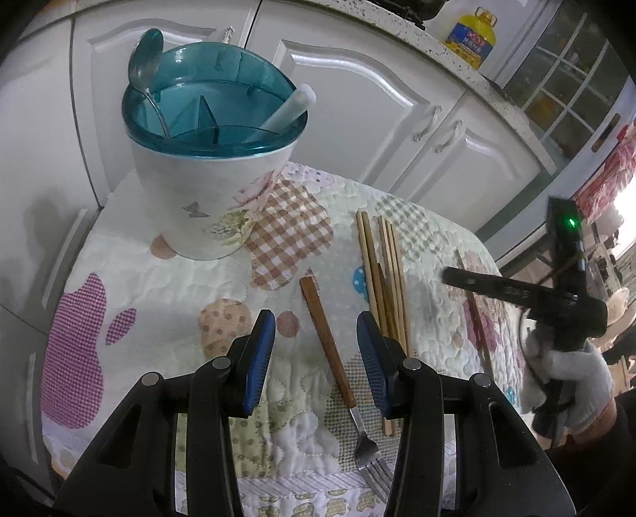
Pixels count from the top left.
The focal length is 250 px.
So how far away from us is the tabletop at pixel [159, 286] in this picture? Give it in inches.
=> 6.4 in.
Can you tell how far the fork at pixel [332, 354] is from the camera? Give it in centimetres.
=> 18.4 cm.
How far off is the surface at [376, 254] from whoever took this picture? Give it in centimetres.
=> 26.5 cm.
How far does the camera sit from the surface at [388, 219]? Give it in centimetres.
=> 31.1 cm.
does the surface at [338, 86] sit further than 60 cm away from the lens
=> No.
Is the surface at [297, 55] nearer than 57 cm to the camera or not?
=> Yes.
